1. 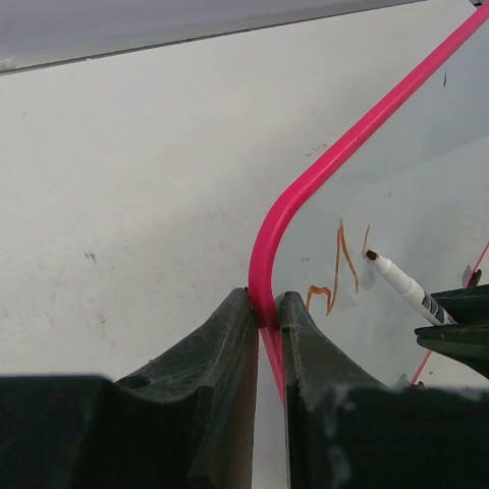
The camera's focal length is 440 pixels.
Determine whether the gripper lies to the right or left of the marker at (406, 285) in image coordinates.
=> left
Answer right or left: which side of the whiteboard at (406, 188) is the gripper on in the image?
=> left
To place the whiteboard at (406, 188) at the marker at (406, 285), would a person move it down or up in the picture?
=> down
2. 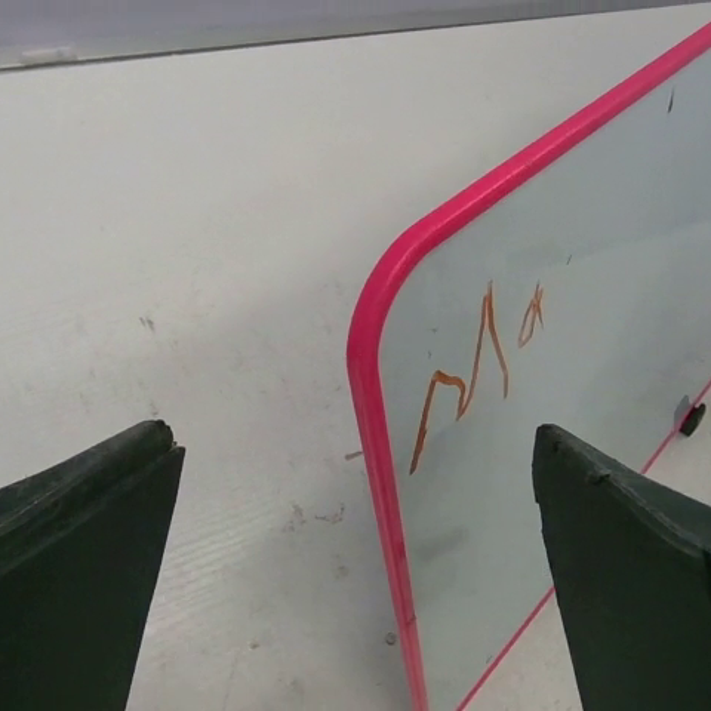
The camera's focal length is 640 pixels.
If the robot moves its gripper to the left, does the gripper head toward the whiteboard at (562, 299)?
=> no
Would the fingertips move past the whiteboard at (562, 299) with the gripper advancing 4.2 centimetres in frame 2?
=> no
